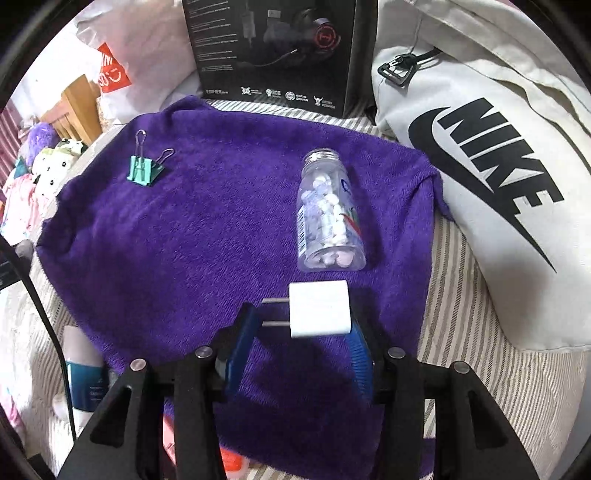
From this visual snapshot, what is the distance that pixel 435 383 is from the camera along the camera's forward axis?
0.206ft

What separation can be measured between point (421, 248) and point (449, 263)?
57 mm

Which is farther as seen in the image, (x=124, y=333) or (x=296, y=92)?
(x=296, y=92)

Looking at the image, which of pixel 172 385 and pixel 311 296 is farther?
pixel 311 296

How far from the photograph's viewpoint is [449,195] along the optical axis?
0.135 metres

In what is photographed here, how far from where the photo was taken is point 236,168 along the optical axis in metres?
0.177

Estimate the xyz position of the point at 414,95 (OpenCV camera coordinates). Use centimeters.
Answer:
(9.1, -12.4, 13.3)

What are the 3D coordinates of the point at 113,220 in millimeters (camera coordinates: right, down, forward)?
(-176, -29, 159)

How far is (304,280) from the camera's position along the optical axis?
0.134 metres

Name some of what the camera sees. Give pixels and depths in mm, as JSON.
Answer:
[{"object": "white charger", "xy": [320, 308], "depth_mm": 102}, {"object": "purple towel", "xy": [192, 229], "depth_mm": 152}]

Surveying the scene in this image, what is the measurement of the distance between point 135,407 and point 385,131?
265 mm

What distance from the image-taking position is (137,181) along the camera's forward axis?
6.85 inches

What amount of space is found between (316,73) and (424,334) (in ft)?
0.834

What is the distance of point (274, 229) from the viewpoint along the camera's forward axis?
15.1 cm

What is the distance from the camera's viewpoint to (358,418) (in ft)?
0.311

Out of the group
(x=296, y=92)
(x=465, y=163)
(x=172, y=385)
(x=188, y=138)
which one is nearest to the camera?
(x=172, y=385)

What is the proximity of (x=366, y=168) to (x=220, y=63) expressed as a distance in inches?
9.17

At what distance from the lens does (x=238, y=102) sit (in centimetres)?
24.8
